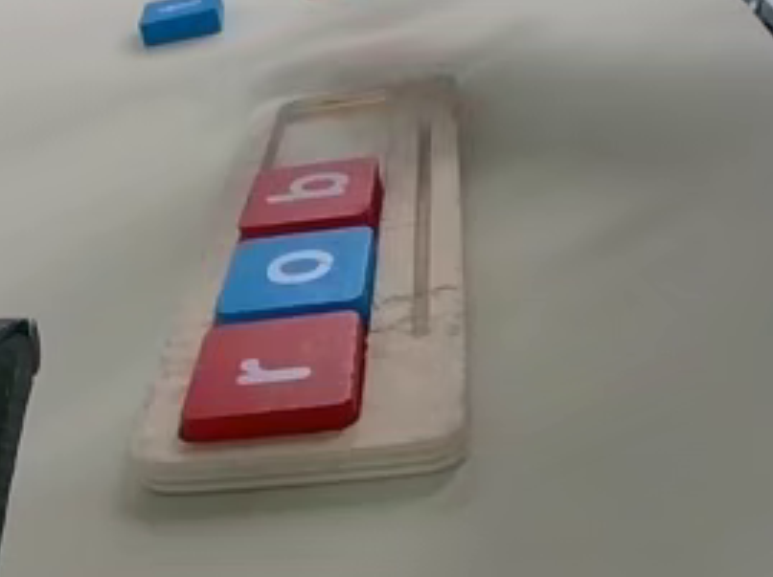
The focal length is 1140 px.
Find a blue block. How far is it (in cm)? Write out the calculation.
Position in the image: (303, 274)
Endpoints: (227, 276), (371, 273)
Size in the image = sqrt((371 - 227)^2 + (276 - 273)^2) = 144 px
Real size: about 3.2 cm
Depth = focal length * real size / size in the image = 1140 * 3.2 / 144 = 25.3 cm
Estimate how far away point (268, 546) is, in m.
0.191
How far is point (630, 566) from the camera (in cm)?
17.0
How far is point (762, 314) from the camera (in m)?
0.221
